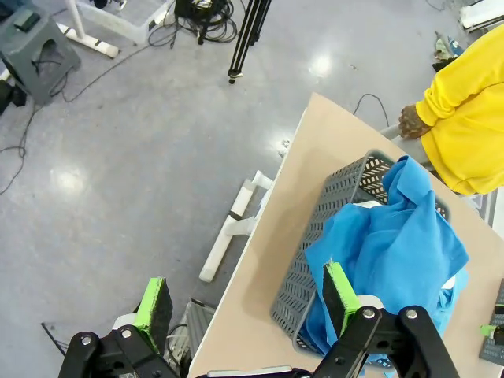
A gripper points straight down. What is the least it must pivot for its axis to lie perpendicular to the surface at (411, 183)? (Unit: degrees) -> 22 degrees
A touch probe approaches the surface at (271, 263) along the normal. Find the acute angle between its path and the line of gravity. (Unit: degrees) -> 0 degrees
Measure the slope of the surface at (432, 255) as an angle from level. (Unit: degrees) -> 3 degrees
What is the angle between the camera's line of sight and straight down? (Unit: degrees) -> 17 degrees
